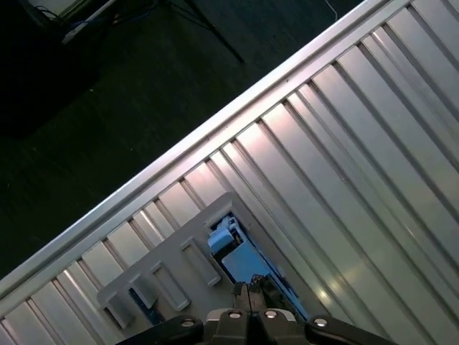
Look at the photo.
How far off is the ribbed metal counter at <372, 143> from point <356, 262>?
14.6 cm

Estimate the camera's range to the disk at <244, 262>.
18.7 cm

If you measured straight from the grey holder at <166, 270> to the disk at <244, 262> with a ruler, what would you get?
17.5 cm

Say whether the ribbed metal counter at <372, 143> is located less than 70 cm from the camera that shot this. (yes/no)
yes

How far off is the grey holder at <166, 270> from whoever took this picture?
33.1 cm

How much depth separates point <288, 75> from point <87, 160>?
79.2 cm

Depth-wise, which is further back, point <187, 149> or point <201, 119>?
point <201, 119>

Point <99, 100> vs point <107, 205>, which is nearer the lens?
point <107, 205>

